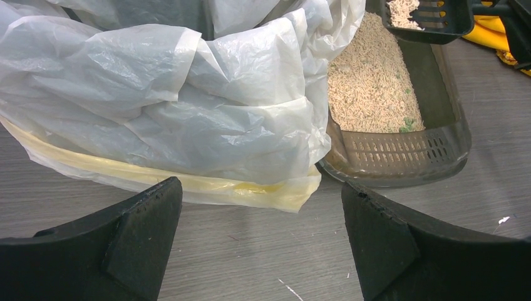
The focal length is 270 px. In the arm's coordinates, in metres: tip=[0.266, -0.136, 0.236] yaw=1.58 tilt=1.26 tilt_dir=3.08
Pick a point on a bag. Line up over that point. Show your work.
Bag: at (149, 100)
Going straight down, the gripper lands at: (249, 198)
Gap right in the picture: about -0.059 m
Gap up in the picture: about 0.030 m
Picture right, in the arm's axes = (cos(yaw), sin(yaw)) = (cos(1.58), sin(1.58)) = (-0.009, 1.000)
Picture up, in the arm's axes = (-sin(yaw), cos(yaw)) = (-1.000, -0.009)
Move = gap right * picture right + gap up * picture up = -0.059 * (-0.009, 1.000) + 0.030 * (-1.000, -0.009) = (-0.029, -0.059) m
Target = tip + move = (0.266, -0.136) + (-0.029, -0.059) = (0.237, -0.195) m
Length of the move = sqrt((-0.029)^2 + (-0.059)^2) = 0.066 m
Lined up already (within 0.02 m)? 0.066 >= 0.02, so no
